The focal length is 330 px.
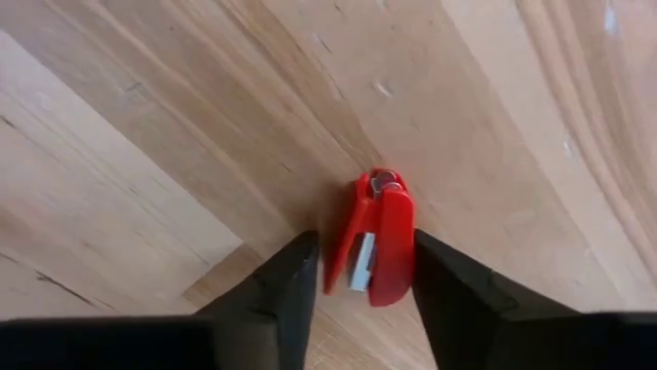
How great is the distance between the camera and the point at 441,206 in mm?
110

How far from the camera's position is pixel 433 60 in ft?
0.306

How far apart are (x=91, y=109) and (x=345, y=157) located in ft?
0.244

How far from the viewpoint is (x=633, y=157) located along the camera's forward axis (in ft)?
0.350

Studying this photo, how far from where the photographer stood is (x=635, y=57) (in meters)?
0.095

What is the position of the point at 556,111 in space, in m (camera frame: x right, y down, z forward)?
(0.067, -0.022, 0.100)

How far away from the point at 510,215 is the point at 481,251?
16mm

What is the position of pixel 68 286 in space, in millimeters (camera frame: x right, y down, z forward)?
(-94, 35, 116)

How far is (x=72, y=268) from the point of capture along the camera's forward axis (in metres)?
0.113

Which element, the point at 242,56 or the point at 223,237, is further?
the point at 223,237

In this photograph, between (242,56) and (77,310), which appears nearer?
(242,56)

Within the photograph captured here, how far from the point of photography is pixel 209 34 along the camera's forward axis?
0.088 metres

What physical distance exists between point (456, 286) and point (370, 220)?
0.101 feet

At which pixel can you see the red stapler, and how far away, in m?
[374,238], 0.097 m

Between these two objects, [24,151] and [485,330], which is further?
[24,151]

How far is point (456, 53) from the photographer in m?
0.093

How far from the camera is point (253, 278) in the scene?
0.237 ft

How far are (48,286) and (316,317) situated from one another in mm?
95
